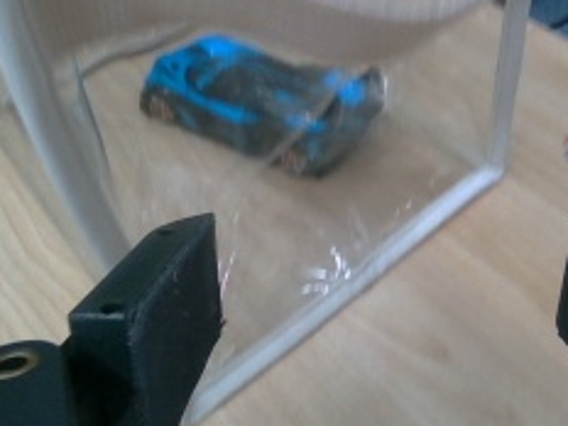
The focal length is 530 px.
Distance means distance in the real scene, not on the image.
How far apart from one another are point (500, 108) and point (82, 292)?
216mm

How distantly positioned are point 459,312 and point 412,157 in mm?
100

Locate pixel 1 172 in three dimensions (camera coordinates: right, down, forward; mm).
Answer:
(-155, -22, 310)

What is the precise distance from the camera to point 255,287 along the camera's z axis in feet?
0.81

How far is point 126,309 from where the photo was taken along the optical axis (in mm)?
71

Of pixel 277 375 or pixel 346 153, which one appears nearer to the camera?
pixel 277 375

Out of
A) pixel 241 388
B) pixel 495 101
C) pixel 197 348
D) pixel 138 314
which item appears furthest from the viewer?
pixel 495 101

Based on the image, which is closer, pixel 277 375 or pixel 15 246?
pixel 277 375

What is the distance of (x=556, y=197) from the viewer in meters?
0.27

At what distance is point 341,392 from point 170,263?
0.15 meters

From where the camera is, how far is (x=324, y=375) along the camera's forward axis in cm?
21.7

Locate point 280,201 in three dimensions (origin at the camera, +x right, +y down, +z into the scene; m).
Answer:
(-0.001, -0.006, 0.281)

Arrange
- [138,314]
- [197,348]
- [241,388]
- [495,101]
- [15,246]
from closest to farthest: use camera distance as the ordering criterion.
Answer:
[138,314], [197,348], [241,388], [495,101], [15,246]

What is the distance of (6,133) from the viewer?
13.08 inches

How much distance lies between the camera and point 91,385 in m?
0.07

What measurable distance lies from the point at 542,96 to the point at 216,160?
8.14 inches

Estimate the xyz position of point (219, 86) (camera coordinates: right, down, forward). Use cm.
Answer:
(-4.0, -7.9, 34.4)

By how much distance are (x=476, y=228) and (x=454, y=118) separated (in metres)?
0.09

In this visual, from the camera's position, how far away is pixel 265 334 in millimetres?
231

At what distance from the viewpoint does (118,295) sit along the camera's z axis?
7.6 cm

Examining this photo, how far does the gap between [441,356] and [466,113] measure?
0.16 meters

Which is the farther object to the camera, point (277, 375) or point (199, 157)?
point (199, 157)

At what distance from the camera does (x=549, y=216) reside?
26.1 centimetres
